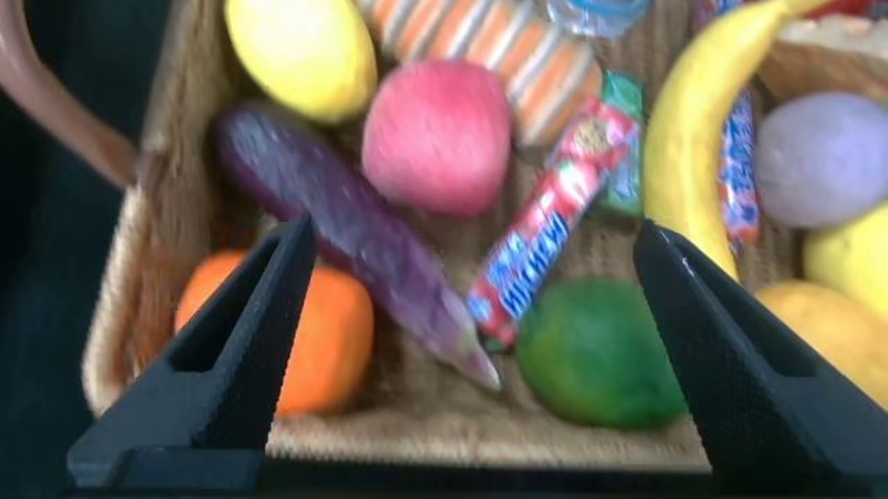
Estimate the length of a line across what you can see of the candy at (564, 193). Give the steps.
Real size ≈ 12.6 cm
Opposite edges: (481, 331), (615, 109)
Size in the image = sqrt((615 - 481)^2 + (331 - 109)^2) = 259 px
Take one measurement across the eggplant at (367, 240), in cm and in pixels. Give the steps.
Real size ≈ 15.4 cm
Opposite edges: (226, 112), (481, 344)
Size in the image = sqrt((481 - 226)^2 + (344 - 112)^2) = 345 px
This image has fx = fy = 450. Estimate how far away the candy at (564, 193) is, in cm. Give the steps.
Depth = focal length * real size / size in the image = 450 * 12.6 / 259 = 21.9 cm
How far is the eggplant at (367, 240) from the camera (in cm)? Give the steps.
Depth = focal length * real size / size in the image = 450 * 15.4 / 345 = 20.1 cm
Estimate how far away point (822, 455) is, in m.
0.066
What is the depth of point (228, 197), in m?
0.225
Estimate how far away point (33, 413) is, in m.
0.201
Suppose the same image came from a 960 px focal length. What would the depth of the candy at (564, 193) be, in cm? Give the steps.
Depth = focal length * real size / size in the image = 960 * 12.6 / 259 = 46.7 cm
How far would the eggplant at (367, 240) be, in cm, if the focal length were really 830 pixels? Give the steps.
Depth = focal length * real size / size in the image = 830 * 15.4 / 345 = 37.0 cm
